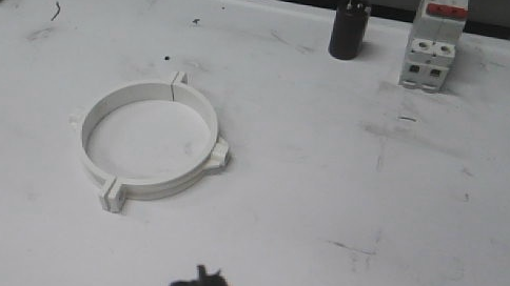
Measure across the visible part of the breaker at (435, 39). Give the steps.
Real size ≈ 3.8 cm
Opposite edges: (411, 32), (455, 45)
Apparent size = √((455 - 411)² + (45 - 32)²) = 46 px
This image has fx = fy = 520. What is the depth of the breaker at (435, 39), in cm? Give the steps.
Distance = focal length · real size / apparent size = 520 · 3.8 / 46 = 43.0 cm
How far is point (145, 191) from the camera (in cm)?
41.5
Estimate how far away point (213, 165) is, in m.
0.423
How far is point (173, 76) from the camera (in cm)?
47.4
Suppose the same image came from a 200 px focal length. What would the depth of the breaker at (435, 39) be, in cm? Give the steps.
Distance = focal length · real size / apparent size = 200 · 3.8 / 46 = 16.5 cm
